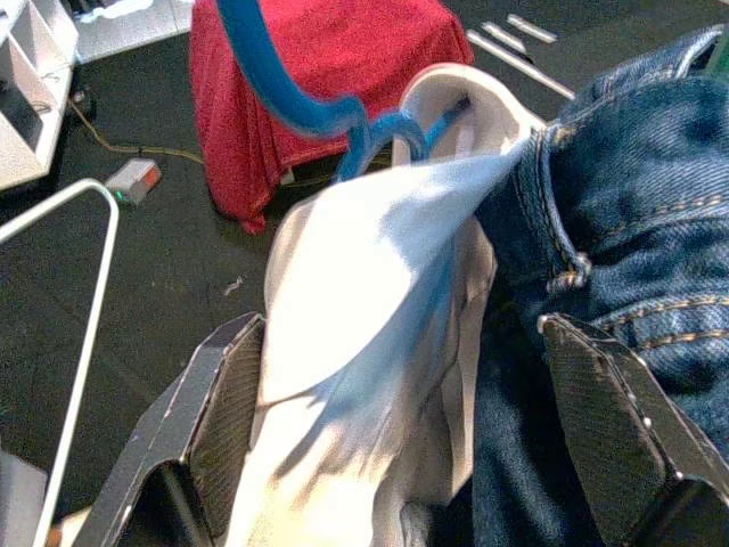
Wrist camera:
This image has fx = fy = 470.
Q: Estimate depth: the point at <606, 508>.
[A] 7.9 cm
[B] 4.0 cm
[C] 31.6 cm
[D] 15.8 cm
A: A
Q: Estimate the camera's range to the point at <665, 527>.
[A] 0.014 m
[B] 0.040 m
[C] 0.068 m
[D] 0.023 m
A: C
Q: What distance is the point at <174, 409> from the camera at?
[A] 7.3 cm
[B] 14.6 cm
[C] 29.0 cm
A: A
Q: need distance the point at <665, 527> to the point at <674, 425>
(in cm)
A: 1.5 cm
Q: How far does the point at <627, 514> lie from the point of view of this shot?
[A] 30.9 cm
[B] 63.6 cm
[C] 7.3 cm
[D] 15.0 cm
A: C
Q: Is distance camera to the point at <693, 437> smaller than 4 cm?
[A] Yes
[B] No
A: B
